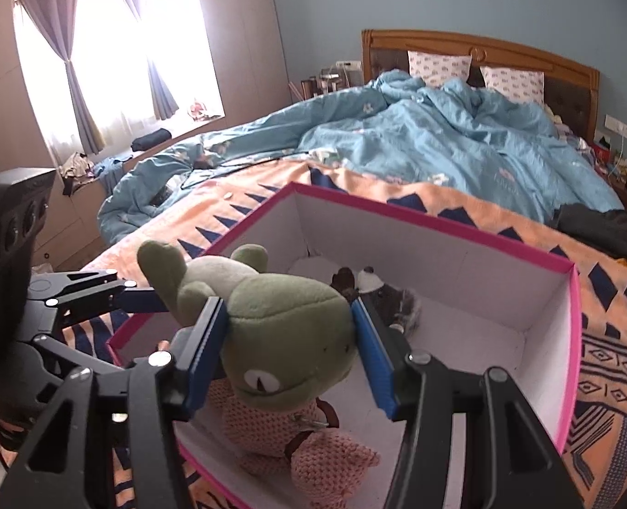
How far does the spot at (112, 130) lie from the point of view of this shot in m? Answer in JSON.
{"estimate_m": 1.684}
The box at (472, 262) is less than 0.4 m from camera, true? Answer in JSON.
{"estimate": true}
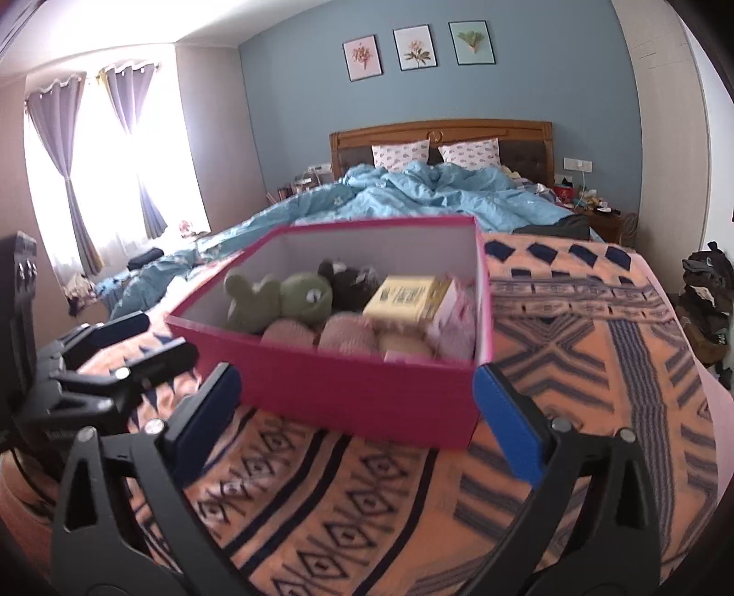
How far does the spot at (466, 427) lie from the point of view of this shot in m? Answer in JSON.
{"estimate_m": 0.164}
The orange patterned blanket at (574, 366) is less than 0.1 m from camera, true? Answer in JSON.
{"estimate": false}
